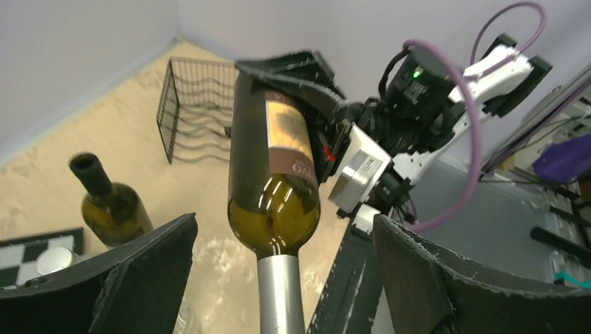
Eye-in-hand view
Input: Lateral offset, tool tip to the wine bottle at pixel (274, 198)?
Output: Left 1.0 cm
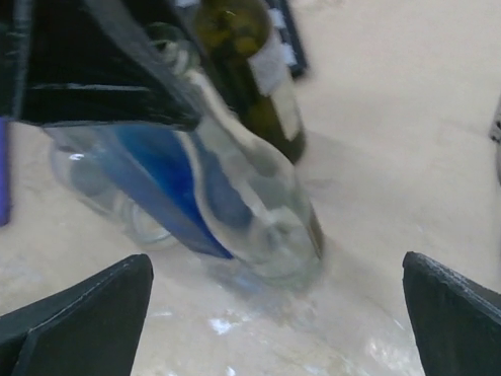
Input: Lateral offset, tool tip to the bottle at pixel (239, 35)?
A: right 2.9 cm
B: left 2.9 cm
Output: B
